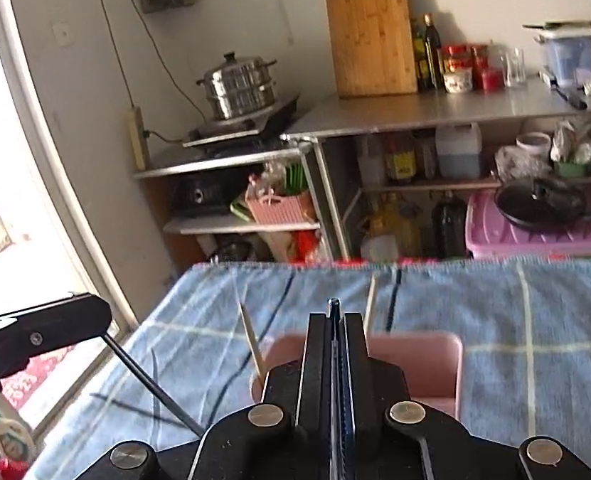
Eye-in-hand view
In the comparison between point 177,424 and the pink utensil holder @ 424,366, the closer to the camera is the pink utensil holder @ 424,366.
Between the pink utensil holder @ 424,366 and point 278,266, the distance is 42.1 cm.
Seen from the camera, point 36,136 lies at a depth of 129.2 cm.
